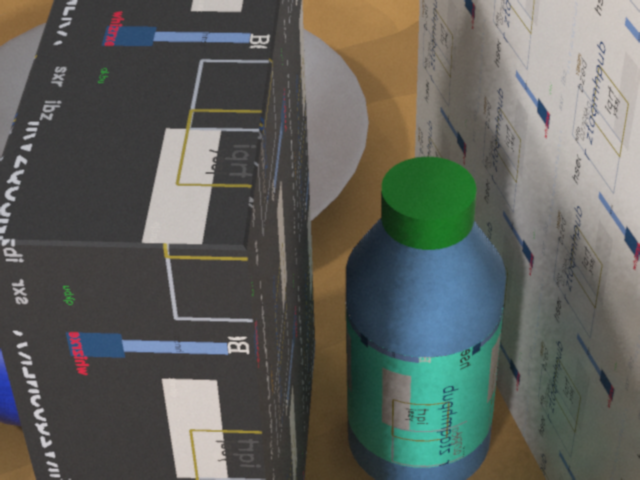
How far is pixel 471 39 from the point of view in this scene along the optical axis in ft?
1.600

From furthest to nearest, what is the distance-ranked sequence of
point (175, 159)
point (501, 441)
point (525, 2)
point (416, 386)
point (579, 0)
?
point (501, 441) → point (416, 386) → point (525, 2) → point (579, 0) → point (175, 159)

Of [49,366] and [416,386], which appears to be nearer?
[49,366]

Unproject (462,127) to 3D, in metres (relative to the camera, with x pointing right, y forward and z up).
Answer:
(0.052, 0.519, 0.041)

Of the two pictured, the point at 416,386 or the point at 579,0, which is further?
the point at 416,386

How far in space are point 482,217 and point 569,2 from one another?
0.435 ft

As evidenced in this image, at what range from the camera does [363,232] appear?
0.615 meters

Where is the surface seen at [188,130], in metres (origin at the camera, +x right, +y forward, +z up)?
(-0.031, 0.336, 0.026)

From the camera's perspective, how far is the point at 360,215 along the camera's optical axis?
62.2 centimetres

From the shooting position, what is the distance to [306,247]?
50.1cm

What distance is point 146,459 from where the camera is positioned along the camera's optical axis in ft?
1.187

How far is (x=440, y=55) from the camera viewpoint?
0.524 metres

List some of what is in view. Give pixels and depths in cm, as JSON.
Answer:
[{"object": "bottle", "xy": [423, 328], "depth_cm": 45.5}]

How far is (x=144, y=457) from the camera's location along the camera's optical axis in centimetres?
36.1

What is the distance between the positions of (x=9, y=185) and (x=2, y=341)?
38mm

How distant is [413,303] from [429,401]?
0.044 meters

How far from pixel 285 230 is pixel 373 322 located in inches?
2.65

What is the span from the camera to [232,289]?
31.6 centimetres
